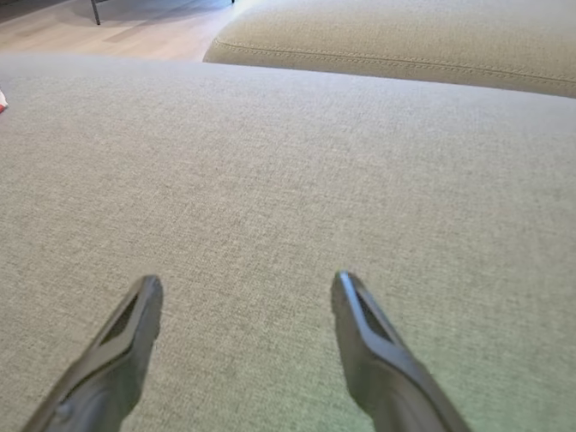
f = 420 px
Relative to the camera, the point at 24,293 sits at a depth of 0.16 metres.
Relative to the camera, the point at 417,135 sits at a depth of 0.25 metres.
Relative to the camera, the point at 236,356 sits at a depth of 0.14 metres.
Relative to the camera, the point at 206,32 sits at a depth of 1.88 metres.
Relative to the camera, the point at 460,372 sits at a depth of 0.13 metres.
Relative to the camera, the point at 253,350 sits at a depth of 0.14 metres.
